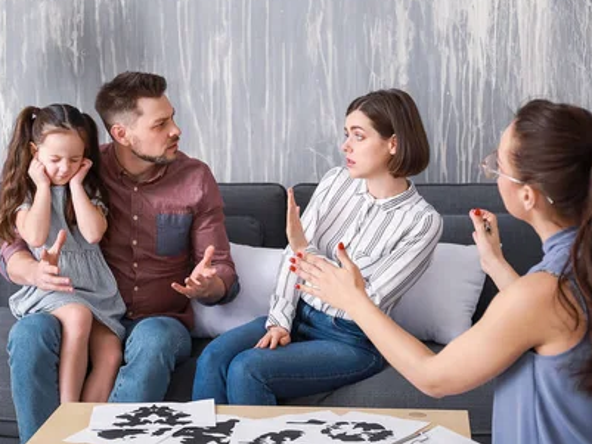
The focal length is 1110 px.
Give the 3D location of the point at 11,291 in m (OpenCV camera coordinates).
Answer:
(-0.84, 0.20, 3.24)

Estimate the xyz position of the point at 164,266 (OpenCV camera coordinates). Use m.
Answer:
(-0.35, 0.12, 2.98)

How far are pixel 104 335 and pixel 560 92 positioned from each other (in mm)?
1604

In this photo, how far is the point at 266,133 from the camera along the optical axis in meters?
3.51

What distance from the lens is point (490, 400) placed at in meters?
2.62

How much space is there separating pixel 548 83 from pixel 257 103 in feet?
2.96

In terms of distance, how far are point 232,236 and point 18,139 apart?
2.32 ft

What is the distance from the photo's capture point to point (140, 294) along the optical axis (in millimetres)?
2942

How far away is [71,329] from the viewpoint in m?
2.66

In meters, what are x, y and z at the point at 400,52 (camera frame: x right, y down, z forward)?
(0.32, -0.53, 3.43)

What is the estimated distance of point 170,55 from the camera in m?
3.47

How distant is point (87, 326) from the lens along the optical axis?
267 centimetres

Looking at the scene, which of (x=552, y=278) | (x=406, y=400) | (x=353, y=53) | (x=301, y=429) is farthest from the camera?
(x=353, y=53)

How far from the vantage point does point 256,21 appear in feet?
11.3

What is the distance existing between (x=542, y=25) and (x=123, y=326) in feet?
5.17

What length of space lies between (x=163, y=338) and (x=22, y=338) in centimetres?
33

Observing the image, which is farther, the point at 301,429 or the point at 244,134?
the point at 244,134

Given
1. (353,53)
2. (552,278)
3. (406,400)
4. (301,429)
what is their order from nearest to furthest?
(552,278) < (301,429) < (406,400) < (353,53)

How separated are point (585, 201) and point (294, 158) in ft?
6.30

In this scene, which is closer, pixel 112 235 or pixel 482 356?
pixel 482 356

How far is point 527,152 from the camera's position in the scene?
166cm

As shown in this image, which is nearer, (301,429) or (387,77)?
(301,429)

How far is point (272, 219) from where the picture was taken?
10.8 ft
